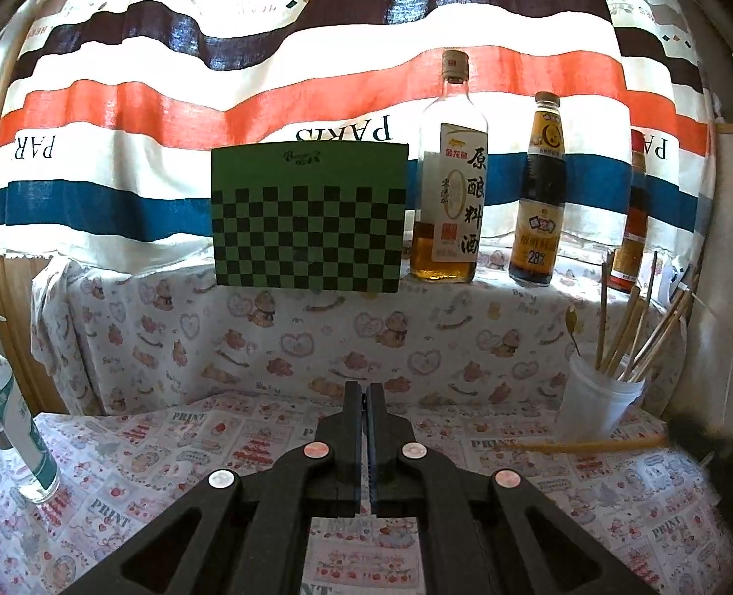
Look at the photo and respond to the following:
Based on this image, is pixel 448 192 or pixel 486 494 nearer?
pixel 486 494

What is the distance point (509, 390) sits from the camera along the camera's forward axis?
0.334 meters

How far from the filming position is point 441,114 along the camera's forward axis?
0.833 ft

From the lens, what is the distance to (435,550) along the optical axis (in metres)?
0.044

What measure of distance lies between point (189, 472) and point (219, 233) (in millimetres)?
225

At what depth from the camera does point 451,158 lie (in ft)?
0.857

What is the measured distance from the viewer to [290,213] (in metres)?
0.246

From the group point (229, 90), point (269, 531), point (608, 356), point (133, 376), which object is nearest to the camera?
point (269, 531)

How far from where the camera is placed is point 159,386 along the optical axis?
334 mm

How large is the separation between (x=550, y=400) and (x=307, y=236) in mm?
366

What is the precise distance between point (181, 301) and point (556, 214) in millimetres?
447

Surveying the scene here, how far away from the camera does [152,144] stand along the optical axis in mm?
250

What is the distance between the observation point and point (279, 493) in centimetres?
5.9

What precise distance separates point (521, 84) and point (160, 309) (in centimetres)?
51.6

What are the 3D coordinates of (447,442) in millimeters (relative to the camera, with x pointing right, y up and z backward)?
(85, -150, -282)

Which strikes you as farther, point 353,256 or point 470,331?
point 470,331

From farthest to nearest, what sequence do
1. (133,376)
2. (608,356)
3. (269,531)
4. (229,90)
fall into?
(133,376) > (229,90) > (608,356) > (269,531)

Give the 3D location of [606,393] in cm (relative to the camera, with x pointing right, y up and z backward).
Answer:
(23.2, -8.8, -21.3)

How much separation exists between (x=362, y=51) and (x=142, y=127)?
0.872 ft

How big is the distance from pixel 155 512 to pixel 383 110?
0.470 m

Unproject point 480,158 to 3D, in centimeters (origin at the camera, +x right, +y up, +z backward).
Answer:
(11.6, 14.1, -26.9)

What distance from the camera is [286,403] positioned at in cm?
32.9

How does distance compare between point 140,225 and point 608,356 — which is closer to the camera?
point 608,356
